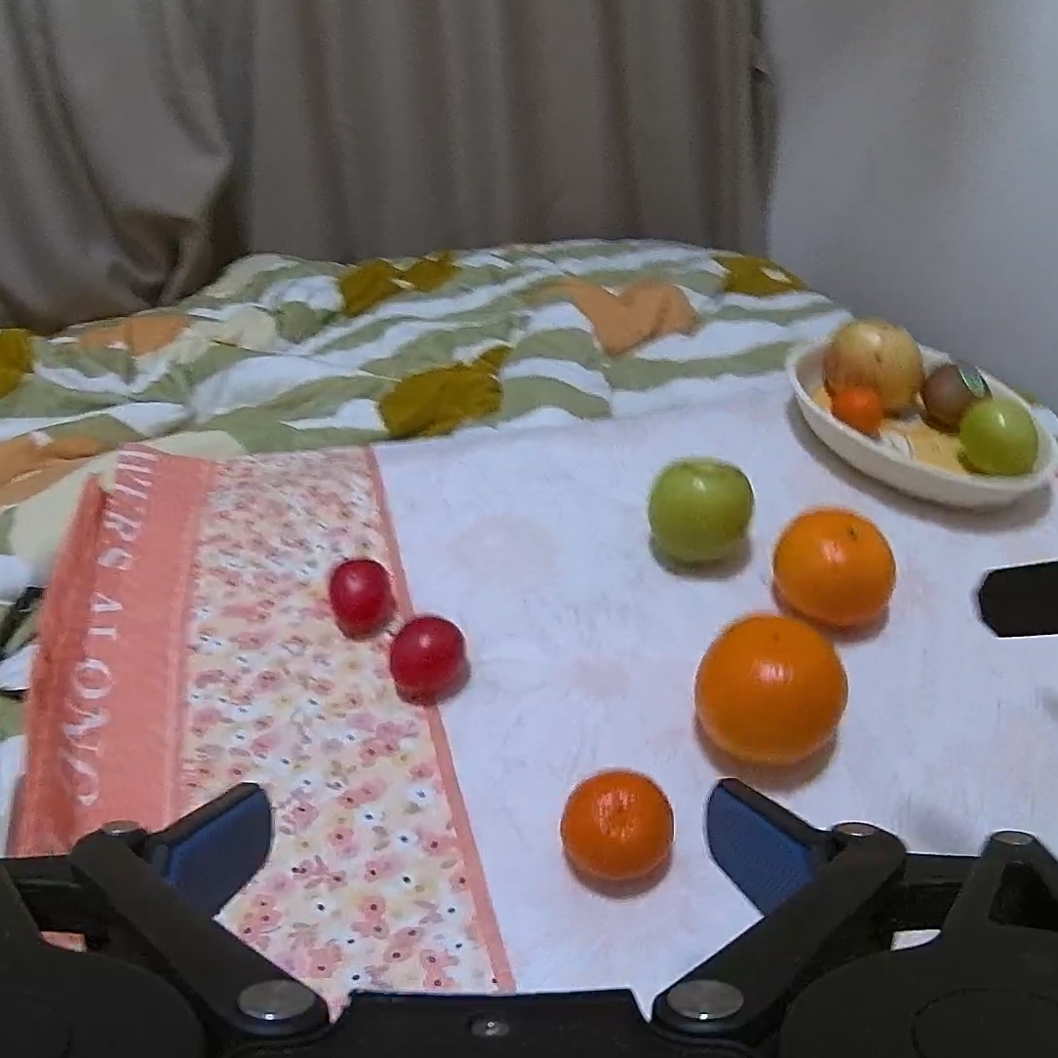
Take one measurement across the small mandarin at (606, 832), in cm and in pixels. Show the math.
Physical size: about 3.7 cm
Edge pixels: (560, 832), (674, 832)
Size in the image = 674 - 560 = 114 px
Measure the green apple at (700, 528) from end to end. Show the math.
Physical size: about 5.2 cm
Edge pixels: (700, 457), (700, 569)
Size in the image = 569 - 457 = 112 px
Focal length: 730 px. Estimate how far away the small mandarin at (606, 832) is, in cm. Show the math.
Depth = focal length * physical size / size in the image = 730 * 3.7 / 114 = 23.7 cm
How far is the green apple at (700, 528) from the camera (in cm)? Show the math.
Depth = focal length * physical size / size in the image = 730 * 5.2 / 112 = 33.9 cm
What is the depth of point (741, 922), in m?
0.218
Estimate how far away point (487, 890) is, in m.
0.234
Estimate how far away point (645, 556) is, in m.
0.348
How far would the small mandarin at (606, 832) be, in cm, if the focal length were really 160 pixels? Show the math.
Depth = focal length * physical size / size in the image = 160 * 3.7 / 114 = 5.2 cm
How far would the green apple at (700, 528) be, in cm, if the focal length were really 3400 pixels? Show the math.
Depth = focal length * physical size / size in the image = 3400 * 5.2 / 112 = 157.9 cm
